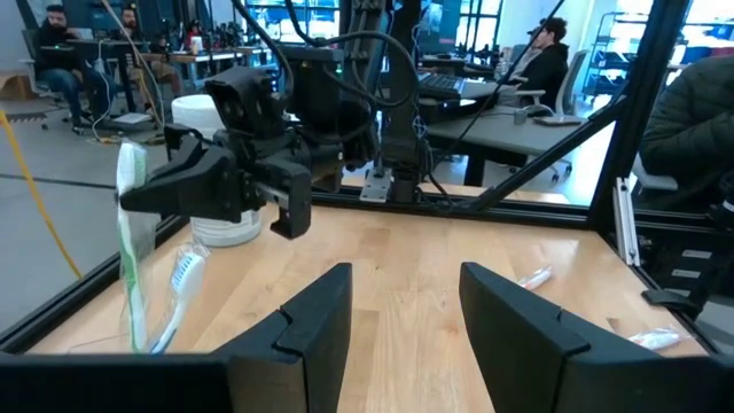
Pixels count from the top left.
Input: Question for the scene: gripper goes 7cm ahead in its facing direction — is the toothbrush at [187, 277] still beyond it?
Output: Yes.
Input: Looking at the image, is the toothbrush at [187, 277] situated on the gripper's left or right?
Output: left
